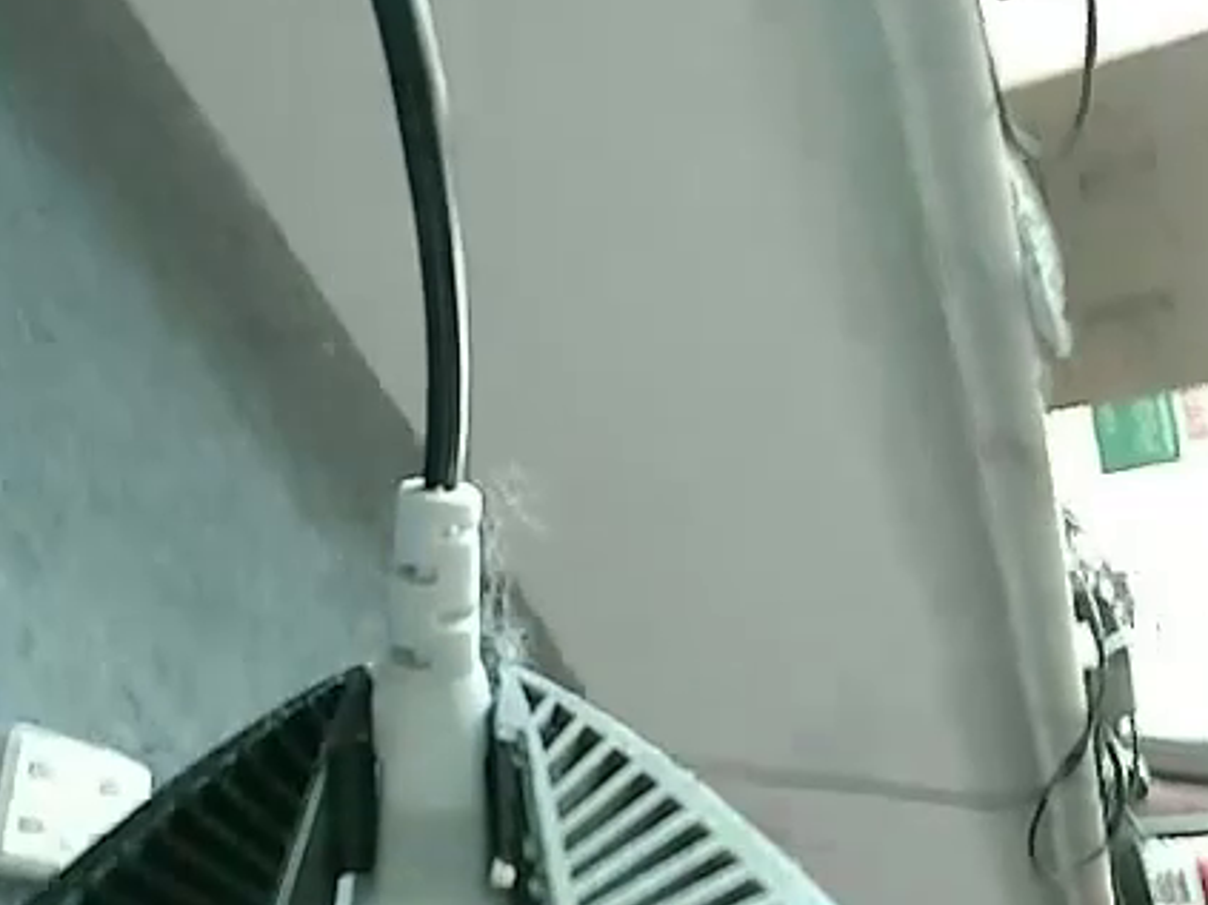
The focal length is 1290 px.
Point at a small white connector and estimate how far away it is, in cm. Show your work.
Position in the image: (29, 795)
Opposite edges: (27, 877), (55, 735)
Size in the image = sqrt((55 - 27)^2 + (877 - 735)^2) = 145 px
Actual size ≈ 3.1 cm
Depth = focal length * actual size / size in the image = 1290 * 3.1 / 145 = 27.6 cm
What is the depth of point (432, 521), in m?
0.128
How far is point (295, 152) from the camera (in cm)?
50.0
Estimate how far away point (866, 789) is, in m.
0.798
